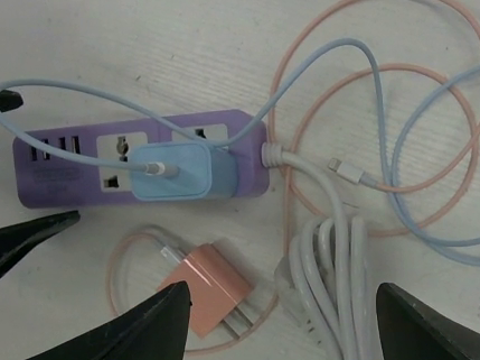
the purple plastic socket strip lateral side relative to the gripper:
Left
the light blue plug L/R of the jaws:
Left
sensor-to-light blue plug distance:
204 mm
